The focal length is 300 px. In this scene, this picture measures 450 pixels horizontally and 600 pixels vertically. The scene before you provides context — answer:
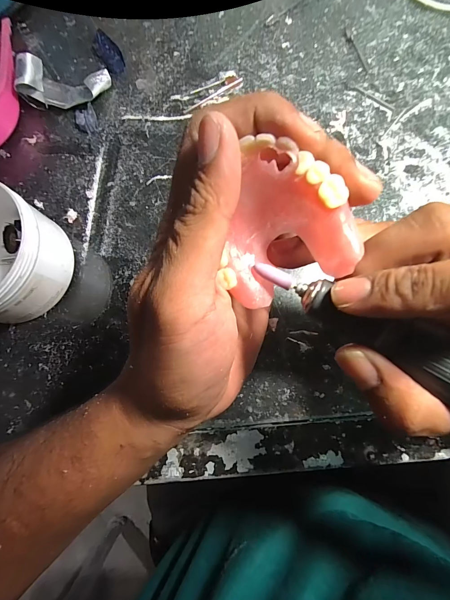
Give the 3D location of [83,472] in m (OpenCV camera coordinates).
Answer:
(-0.064, 0.079, 0.135)

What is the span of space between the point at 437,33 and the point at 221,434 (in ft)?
1.27

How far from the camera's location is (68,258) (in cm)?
22.8

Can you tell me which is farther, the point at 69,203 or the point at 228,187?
the point at 69,203

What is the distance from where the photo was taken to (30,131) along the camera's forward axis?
0.858ft

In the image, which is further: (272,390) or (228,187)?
(272,390)

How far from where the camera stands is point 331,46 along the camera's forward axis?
265mm

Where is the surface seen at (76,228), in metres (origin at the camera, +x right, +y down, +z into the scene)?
(-0.122, -0.059, 0.244)

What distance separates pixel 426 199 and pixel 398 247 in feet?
0.58

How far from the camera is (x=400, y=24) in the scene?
0.27 meters

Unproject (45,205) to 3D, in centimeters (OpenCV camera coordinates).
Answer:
(-15.0, -7.9, 24.9)

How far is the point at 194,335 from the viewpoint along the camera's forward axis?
0.10 meters

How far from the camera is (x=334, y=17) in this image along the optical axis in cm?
27.0

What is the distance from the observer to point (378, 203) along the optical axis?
0.776 feet

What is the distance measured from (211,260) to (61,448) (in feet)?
0.38

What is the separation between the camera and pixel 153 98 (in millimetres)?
264

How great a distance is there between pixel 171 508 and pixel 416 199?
0.48m

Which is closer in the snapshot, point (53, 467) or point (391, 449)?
point (53, 467)

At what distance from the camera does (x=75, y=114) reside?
0.859ft

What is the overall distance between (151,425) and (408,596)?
0.21 meters

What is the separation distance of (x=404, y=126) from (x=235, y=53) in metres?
0.16

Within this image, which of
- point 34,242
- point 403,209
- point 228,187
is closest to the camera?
point 228,187

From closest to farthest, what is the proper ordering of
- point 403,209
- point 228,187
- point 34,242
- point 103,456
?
1. point 228,187
2. point 103,456
3. point 34,242
4. point 403,209
